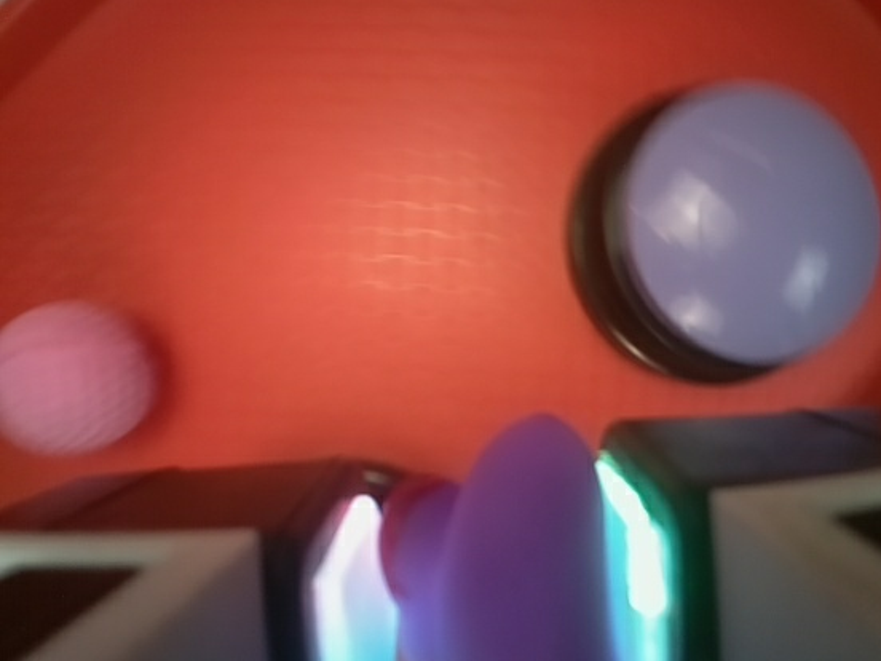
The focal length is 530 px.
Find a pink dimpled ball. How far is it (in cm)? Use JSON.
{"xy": [75, 363], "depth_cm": 12.9}
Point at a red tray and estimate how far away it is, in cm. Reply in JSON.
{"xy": [299, 142], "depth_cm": 16.5}
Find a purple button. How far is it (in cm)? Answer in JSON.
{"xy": [746, 206], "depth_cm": 13.2}
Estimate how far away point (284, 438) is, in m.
0.162
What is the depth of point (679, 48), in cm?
17.1
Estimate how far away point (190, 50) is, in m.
0.164
